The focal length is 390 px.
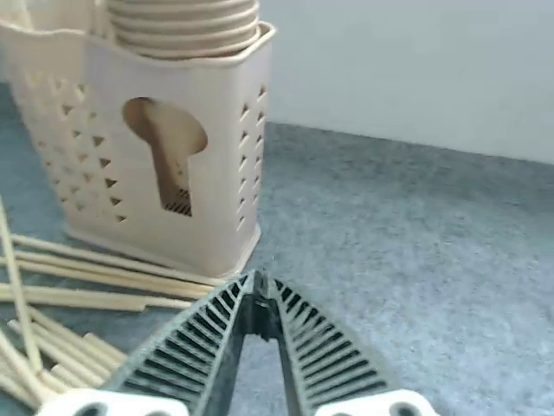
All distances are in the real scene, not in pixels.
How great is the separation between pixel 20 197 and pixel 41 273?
96mm

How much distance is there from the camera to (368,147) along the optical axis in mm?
457

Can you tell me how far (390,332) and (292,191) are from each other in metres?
0.162

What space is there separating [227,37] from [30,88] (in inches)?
4.77

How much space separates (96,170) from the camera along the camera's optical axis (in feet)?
0.800

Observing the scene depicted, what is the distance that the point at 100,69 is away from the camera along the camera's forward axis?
0.632 feet

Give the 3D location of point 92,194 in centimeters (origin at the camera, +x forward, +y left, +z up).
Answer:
(26.1, 13.0, 0.9)

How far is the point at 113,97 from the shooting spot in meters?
0.202

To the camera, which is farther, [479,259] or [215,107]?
[479,259]

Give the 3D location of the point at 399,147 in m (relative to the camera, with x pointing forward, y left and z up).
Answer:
(0.465, -0.134, 0.072)

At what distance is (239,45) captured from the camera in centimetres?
18.6

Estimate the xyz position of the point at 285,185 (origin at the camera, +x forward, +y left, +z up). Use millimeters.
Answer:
(379, 2, 23)

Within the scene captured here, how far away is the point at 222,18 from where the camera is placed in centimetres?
17.4

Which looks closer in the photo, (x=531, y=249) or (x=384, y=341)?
(x=384, y=341)

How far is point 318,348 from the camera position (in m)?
0.093

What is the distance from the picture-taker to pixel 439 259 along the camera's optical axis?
0.321 meters

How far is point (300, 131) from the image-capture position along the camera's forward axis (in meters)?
0.471

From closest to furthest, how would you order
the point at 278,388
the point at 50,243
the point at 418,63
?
the point at 278,388, the point at 50,243, the point at 418,63

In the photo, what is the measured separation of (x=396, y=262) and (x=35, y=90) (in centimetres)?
27.0

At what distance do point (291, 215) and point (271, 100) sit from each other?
17.8cm

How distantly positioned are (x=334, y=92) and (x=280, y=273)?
9.63 inches

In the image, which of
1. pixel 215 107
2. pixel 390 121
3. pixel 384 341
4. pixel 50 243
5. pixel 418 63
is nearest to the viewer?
pixel 215 107

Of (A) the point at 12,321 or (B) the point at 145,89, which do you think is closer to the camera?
(B) the point at 145,89
